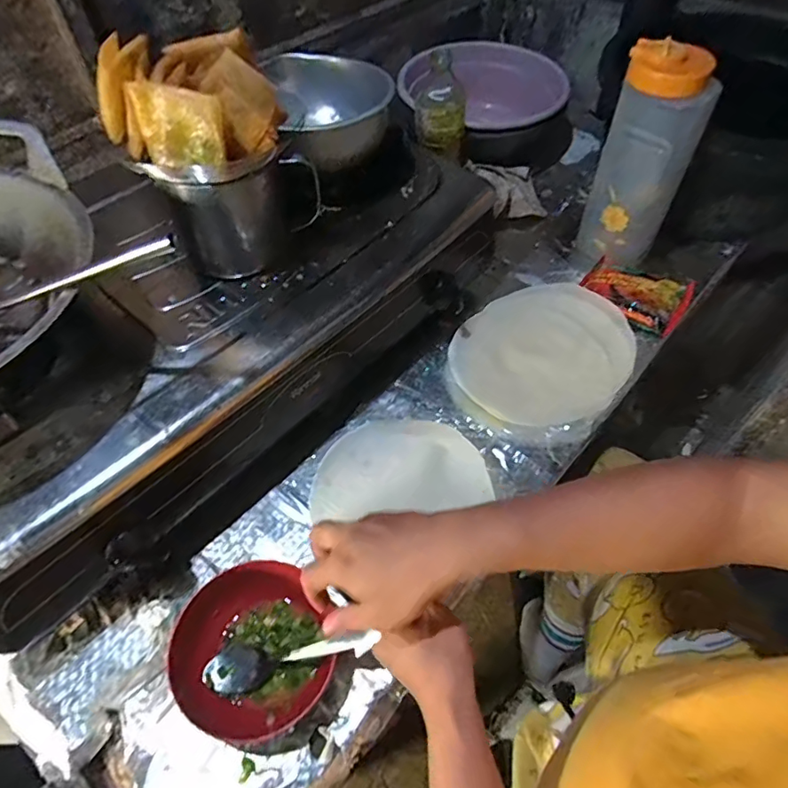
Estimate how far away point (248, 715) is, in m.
0.45
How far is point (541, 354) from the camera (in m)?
0.68
